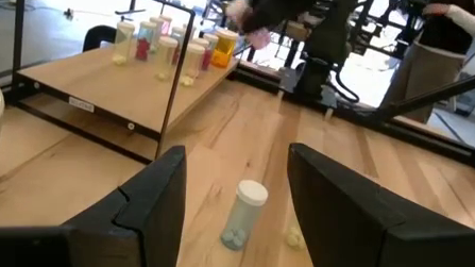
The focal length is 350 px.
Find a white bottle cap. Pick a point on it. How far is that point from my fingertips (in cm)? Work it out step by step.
Where the fingertips would meet: at (237, 161), depth ≈ 11.0 cm
White bottle cap: at (252, 193), depth ≈ 30.1 cm
Forward = object depth − fingertip depth = 30.1 − 11.0 = 19.1 cm
Right of the fingertips ≈ 3.1 cm
Down from the fingertips ≈ 6.2 cm
Distance = √(forward² + right² + down²) = √(19.1² + 3.1² + 6.2²) = 20.3 cm
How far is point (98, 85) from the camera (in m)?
0.447
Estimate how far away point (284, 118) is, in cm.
64.2
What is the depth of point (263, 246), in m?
0.334
